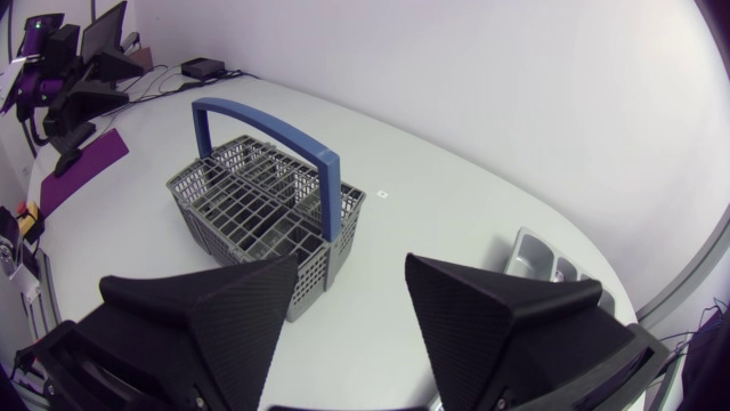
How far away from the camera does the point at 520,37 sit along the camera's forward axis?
0.40 metres

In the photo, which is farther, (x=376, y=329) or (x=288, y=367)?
(x=376, y=329)

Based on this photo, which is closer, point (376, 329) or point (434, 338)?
point (434, 338)

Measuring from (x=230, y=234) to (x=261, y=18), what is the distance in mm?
860

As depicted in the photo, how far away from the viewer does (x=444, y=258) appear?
39.2 cm

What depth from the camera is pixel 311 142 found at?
0.663 feet

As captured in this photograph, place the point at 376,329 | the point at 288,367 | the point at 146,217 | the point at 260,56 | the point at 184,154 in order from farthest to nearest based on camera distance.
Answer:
1. the point at 260,56
2. the point at 184,154
3. the point at 146,217
4. the point at 376,329
5. the point at 288,367

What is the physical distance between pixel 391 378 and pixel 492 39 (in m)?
0.65

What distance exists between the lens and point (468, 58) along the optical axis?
1.651 ft

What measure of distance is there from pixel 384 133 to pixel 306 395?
597 mm

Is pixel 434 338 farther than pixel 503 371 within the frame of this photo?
Yes

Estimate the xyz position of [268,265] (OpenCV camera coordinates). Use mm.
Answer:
(-29, 25, 83)

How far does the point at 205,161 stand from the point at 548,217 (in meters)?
0.70

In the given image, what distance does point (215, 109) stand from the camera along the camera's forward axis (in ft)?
0.78

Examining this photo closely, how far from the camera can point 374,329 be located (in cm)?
29.6

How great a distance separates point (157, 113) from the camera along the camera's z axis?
2.104 ft

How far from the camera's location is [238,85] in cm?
82.7

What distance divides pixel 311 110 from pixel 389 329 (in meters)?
0.61

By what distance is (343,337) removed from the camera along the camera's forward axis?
284 mm

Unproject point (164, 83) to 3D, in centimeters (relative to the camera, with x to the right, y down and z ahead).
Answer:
(-83.7, -47.9, 84.4)

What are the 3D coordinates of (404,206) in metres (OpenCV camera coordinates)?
(0.091, 0.025, 0.470)

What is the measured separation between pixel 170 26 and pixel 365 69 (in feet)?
4.73

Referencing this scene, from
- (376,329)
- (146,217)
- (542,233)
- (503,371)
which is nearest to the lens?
(503,371)
